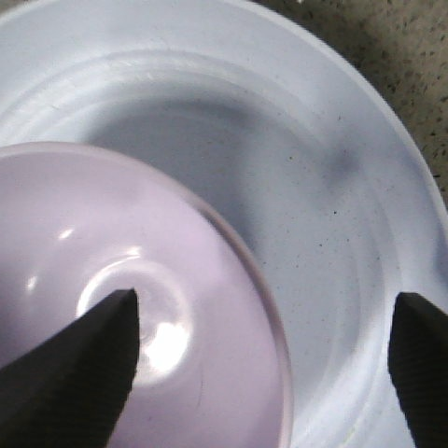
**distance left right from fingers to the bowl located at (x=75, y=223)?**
Looks like 7.0 centimetres to the left.

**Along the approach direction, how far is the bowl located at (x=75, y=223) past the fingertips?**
Close to 5.5 centimetres.

